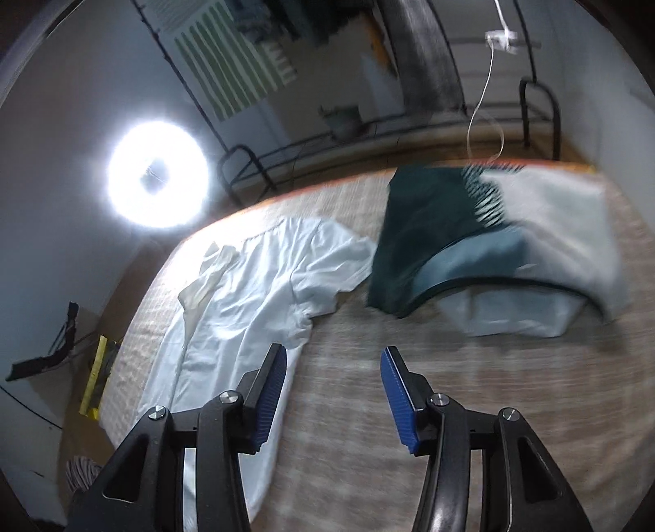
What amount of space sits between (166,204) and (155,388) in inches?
19.32

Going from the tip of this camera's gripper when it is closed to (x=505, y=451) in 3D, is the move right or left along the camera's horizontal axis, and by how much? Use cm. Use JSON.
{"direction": "right", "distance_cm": 4.6}

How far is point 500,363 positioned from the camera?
0.165m

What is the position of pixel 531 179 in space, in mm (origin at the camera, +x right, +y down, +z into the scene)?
(226, -116, 198)

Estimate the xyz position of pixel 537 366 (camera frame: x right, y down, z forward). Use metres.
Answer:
(0.169, 0.067, 0.146)

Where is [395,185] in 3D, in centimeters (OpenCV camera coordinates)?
(7.8, -11.5, 27.6)

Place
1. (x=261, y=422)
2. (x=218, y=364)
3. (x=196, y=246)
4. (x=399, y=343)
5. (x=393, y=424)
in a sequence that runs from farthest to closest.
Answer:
(x=196, y=246) > (x=218, y=364) > (x=399, y=343) > (x=393, y=424) > (x=261, y=422)

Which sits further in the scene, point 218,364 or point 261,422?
point 218,364

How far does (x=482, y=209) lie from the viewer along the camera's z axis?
0.689ft

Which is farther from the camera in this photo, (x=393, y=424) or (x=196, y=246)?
(x=196, y=246)

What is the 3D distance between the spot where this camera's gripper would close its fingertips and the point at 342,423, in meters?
0.104

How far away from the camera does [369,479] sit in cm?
15.1

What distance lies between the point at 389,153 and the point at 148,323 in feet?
3.874

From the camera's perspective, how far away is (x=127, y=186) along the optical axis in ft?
1.525

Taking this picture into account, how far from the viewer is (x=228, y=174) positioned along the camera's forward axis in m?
1.122

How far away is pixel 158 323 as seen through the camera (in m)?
0.445

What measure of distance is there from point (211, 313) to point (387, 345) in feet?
0.849

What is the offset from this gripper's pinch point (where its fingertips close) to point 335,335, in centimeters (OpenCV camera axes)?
(0.6, 1.5, 12.3)

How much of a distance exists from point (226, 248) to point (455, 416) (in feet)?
1.516

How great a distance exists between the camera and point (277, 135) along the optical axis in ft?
4.111

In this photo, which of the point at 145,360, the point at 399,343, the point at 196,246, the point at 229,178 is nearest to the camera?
the point at 399,343

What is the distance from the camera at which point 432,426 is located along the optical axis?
6.4cm

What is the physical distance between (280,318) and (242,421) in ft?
0.760

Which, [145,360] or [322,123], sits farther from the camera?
[322,123]

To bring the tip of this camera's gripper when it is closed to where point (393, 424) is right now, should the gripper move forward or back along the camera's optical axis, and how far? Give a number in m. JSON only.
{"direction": "forward", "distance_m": 0.046}

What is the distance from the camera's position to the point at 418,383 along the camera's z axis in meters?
0.080

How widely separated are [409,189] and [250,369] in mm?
266
